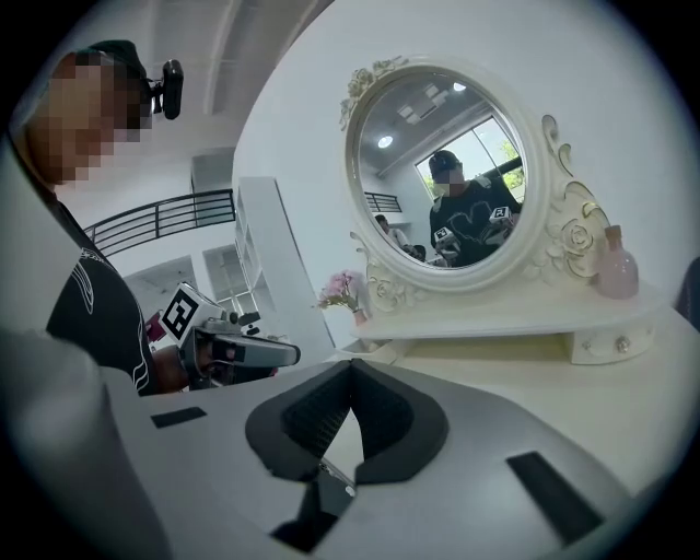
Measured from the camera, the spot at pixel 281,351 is 7.0 in away.
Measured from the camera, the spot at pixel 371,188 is 20.0 in away.
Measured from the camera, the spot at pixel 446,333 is 11.9 in away.
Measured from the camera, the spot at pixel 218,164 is 109.5 in away.
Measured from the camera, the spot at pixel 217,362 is 6.1 in away.
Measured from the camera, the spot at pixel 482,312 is 12.2 in away.
